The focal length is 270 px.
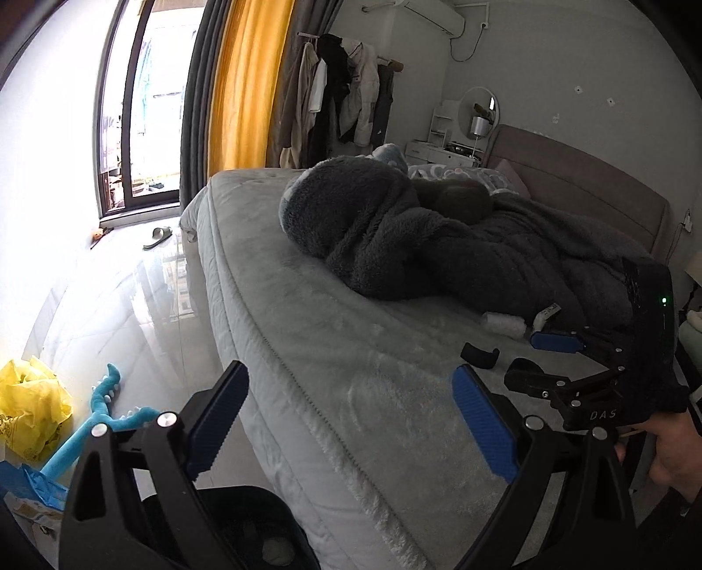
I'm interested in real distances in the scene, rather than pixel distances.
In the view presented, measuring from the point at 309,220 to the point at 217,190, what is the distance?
1.895 ft

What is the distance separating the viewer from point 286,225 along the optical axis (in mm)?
396

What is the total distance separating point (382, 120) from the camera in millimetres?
1720

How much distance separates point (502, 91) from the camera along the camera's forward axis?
1.57 meters

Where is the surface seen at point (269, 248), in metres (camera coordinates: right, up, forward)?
(-0.135, 0.071, 0.439)

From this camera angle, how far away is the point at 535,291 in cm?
35.9

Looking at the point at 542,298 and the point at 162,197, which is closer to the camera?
the point at 542,298

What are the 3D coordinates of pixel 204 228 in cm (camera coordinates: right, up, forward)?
(-44.4, 19.2, 72.8)

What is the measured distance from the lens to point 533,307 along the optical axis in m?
0.36

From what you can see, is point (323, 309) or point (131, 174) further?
point (131, 174)

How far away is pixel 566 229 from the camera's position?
0.41 meters

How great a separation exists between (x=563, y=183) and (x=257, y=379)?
2.04 metres

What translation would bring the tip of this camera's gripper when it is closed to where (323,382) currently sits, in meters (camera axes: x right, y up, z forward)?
(-0.023, -0.049, 0.104)

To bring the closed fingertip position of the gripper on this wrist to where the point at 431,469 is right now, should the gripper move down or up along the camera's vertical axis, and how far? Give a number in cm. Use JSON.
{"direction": "down", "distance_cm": 10.0}

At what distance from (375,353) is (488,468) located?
0.15m

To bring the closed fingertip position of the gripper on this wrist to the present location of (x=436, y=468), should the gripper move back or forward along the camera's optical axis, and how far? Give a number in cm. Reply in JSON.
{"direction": "forward", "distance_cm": 3.4}

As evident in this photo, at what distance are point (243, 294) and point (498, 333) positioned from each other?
364 millimetres

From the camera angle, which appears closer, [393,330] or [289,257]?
[393,330]

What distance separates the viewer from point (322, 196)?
1.145ft

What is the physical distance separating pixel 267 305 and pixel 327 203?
156 mm

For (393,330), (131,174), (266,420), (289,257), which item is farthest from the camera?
(131,174)

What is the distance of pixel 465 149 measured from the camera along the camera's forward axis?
6.461ft

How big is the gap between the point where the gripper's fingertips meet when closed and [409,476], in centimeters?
11.5

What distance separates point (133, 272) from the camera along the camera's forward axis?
1007mm

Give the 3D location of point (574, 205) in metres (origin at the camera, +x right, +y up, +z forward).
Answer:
(1.480, 0.558, 1.246)

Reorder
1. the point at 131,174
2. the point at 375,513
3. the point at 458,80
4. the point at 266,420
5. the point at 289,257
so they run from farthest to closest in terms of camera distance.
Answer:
the point at 458,80, the point at 131,174, the point at 289,257, the point at 266,420, the point at 375,513

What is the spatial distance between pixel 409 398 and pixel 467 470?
8.4 centimetres
